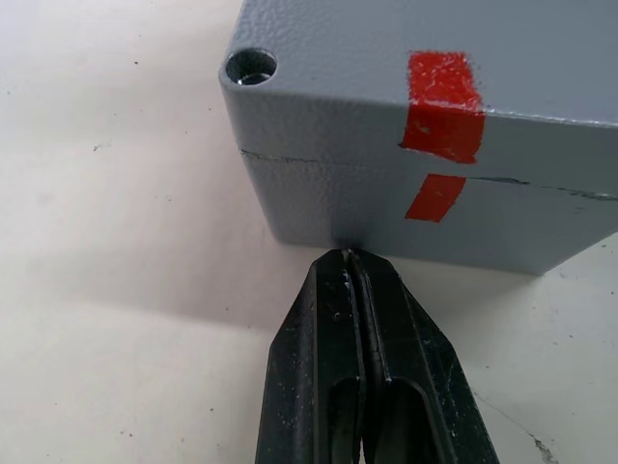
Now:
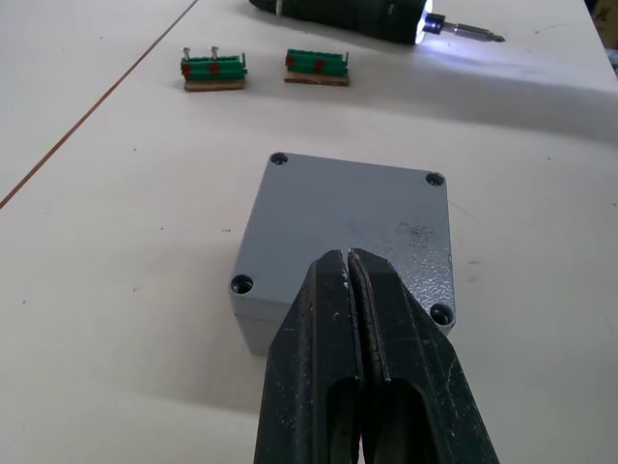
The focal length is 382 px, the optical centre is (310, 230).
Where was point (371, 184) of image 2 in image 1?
out of view
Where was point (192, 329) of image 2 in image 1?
[182, 206]
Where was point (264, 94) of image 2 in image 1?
out of view
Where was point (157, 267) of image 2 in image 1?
[129, 119]
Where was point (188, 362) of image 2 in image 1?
[177, 256]
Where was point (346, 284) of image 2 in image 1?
on the gripper
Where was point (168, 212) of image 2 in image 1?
[144, 44]
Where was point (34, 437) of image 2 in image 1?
out of view
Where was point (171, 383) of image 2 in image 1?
[150, 287]
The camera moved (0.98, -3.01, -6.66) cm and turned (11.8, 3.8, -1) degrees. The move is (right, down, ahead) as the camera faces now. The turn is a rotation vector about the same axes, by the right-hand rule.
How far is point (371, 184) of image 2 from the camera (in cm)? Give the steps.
Match in image 1: out of view, so can't triangulate
Depth by eye ≈ 15.4 cm
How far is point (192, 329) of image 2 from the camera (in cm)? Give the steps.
Match in image 1: (182, 206)
Lens distortion: small
With the camera's turn undone = (182, 206) rotated by (-11.8, -3.8, 1) degrees = (152, 283)
Shift in y = 283 - 329 = -46 px
Pixels from centre = 283 - 230 = 53 px
Depth = (focal length · move down - pixels from centre · move ahead) / shift = (382 · (-3.01) - 53 · (-6.66)) / (-46) = (-1149.82 - (-352.98)) / (-46) = -796.84 / (-46) = 17.3 cm
